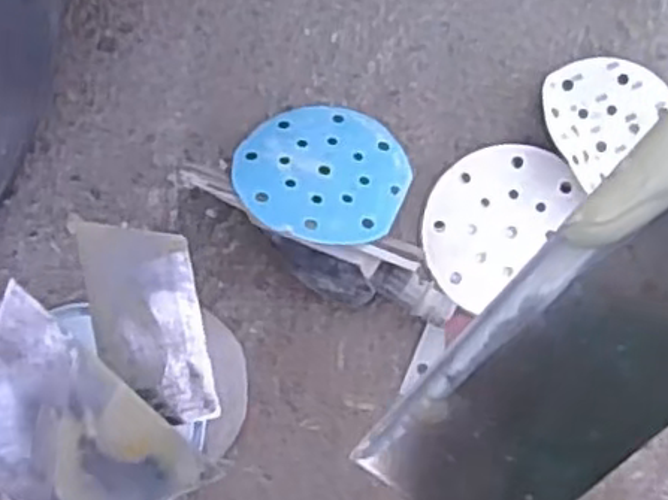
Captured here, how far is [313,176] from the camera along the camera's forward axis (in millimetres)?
736

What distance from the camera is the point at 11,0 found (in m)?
0.560

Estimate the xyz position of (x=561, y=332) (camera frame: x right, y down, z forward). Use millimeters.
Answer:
(91, 33, 369)

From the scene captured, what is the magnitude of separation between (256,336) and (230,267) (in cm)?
6.2

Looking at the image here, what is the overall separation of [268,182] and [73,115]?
0.649ft

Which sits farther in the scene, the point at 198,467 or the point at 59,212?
the point at 59,212

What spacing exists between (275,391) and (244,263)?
11.2 cm

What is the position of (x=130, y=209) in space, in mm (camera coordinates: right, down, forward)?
(-171, -34, 808)

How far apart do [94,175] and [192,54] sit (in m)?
0.131

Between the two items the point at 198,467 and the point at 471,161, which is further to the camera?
the point at 471,161

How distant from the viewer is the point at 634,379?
0.370 meters

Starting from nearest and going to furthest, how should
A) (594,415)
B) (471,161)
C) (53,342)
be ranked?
(594,415) < (53,342) < (471,161)

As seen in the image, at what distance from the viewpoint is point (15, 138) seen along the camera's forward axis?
2.309 ft

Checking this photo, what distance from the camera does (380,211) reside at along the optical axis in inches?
28.89

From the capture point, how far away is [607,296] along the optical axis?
35.4cm

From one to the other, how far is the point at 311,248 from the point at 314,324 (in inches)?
3.63

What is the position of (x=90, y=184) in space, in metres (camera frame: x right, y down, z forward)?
(-0.205, -0.056, 0.813)

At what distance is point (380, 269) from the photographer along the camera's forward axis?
2.435 feet

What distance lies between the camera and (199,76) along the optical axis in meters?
0.803

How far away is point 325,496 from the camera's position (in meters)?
0.788

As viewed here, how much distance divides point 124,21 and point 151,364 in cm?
32.1

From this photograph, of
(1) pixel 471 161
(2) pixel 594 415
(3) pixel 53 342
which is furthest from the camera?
(1) pixel 471 161

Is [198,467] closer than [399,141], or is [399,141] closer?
[198,467]
